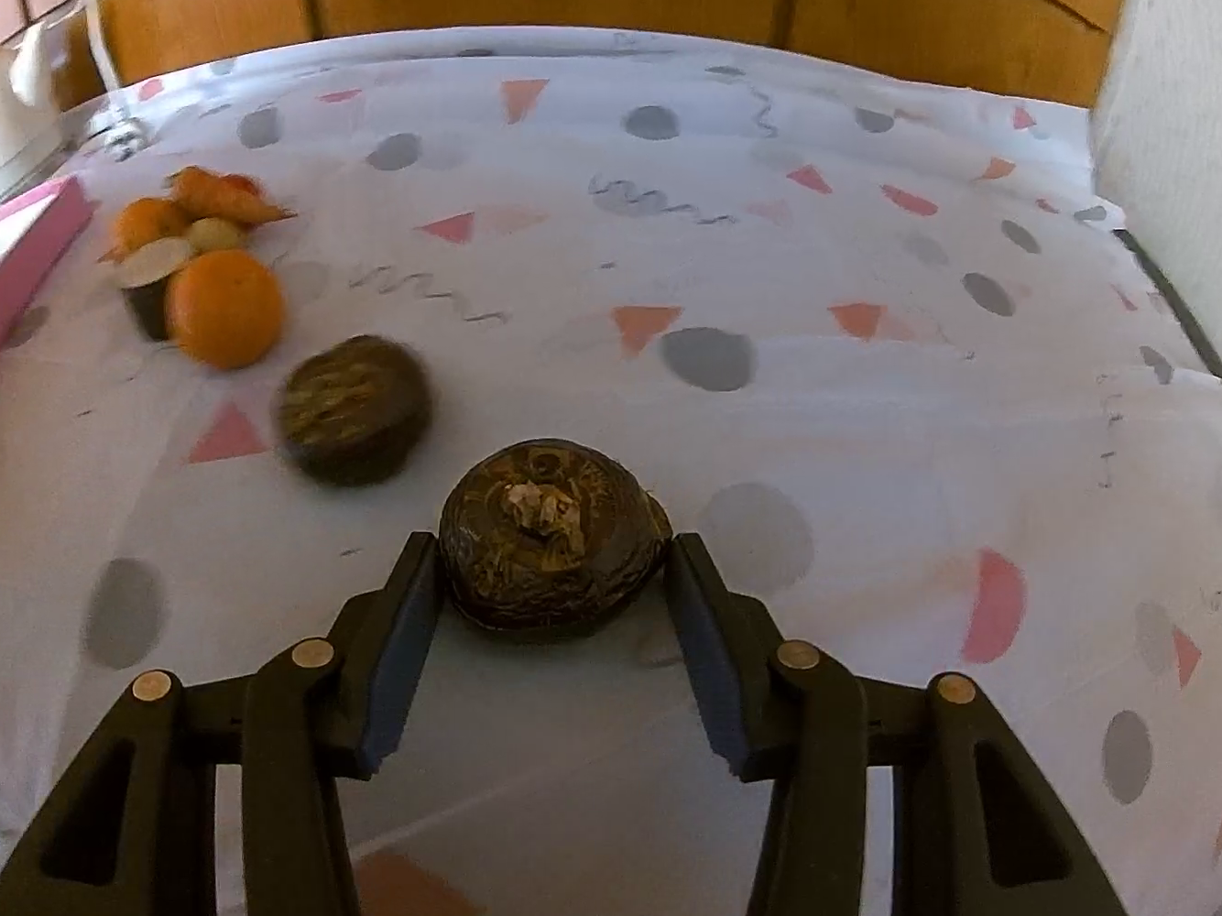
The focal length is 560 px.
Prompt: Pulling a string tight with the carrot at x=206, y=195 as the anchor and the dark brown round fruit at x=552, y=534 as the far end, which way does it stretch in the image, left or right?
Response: Right

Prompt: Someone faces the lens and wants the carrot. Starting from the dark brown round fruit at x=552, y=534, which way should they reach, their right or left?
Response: Right

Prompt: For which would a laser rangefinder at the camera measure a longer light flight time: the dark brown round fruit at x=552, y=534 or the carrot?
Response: The carrot

